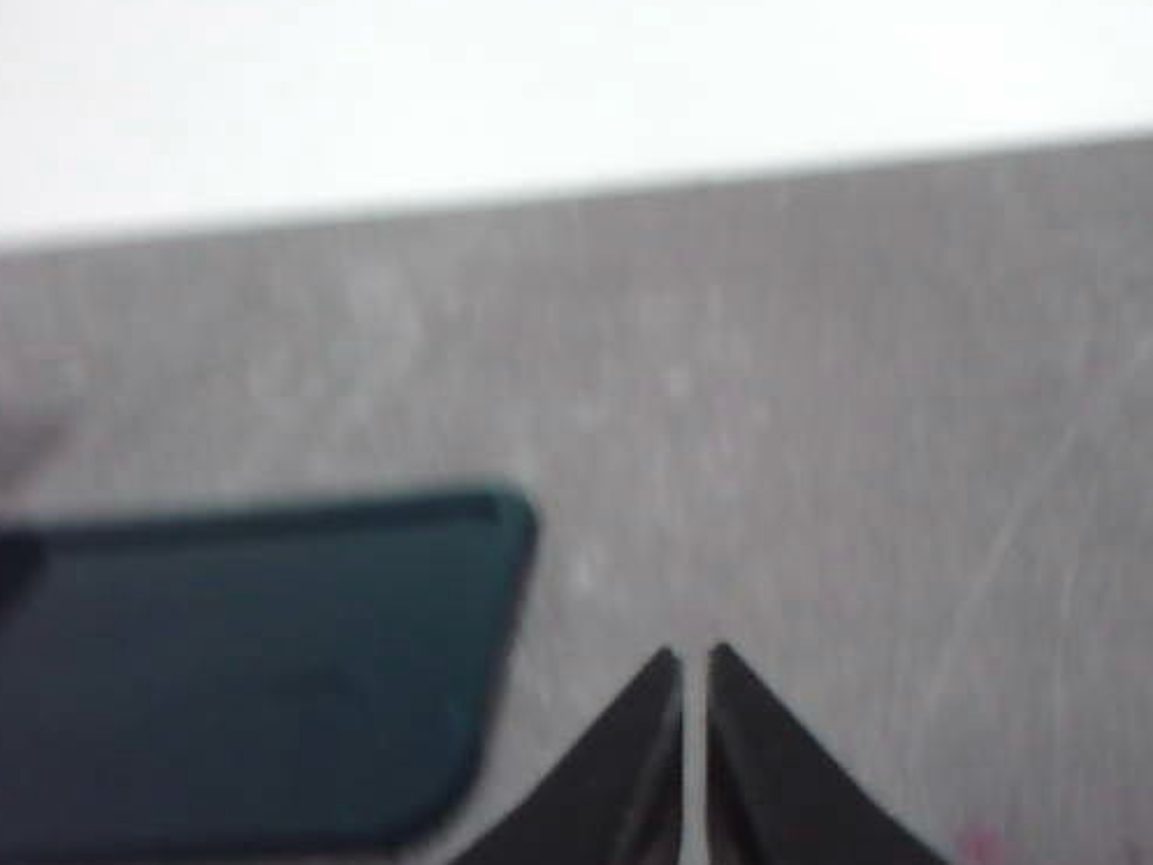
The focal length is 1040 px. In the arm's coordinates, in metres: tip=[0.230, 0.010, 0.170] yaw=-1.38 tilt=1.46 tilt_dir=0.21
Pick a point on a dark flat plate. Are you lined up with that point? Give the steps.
Dark flat plate: pixel (209, 669)
Going straight down, the gripper lands: below the image
Offset right in the image ≈ -0.186 m
Offset up in the image ≈ 0.183 m
Image right, in the arm's axes = (cos(yaw), sin(yaw)) = (cos(-1.38), sin(-1.38)) = (0.190, -0.982)
Image up, in the arm's axes = (-sin(yaw), cos(yaw)) = (0.982, 0.190)
Move = offset right × image right + offset up × image up = -0.186 × (0.190, -0.982) + 0.183 × (0.982, 0.190) = (0.144, 0.217) m
New position = tip + move = (0.230, 0.010) + (0.144, 0.217) = (0.374, 0.227) m
Length of the move = √(0.144² + 0.217²) = 0.260 m
Lined up (within 0.02 m)? 0.260 ≥ 0.02, so no
